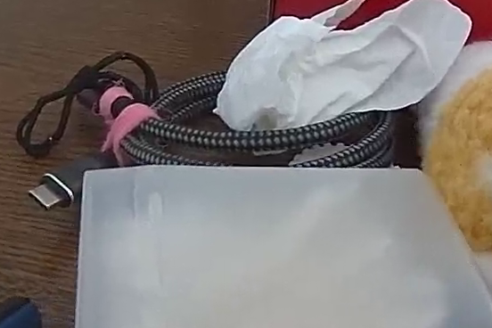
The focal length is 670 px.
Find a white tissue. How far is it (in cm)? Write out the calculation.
Position in the image: (301, 72)
Opposite edges: (226, 79), (466, 38)
Apparent size = √((466 - 226)² + (79 - 38)²) = 243 px
Real size ≈ 7.0 cm
Depth = focal length · real size / apparent size = 670 · 7.0 / 243 = 19.3 cm
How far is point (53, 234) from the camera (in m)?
0.186
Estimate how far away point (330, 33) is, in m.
0.189
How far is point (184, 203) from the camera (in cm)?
13.8
